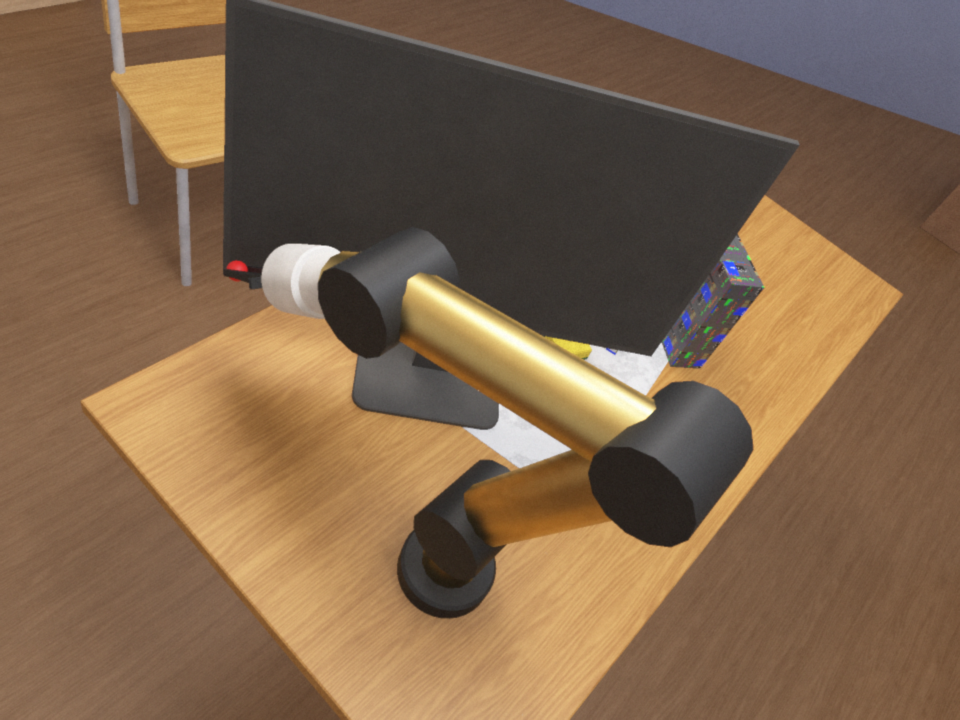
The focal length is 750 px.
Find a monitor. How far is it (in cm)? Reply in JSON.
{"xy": [483, 177], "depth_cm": 85.7}
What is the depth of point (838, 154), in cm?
387.1
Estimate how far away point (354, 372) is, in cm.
111.5
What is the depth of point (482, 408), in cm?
112.2
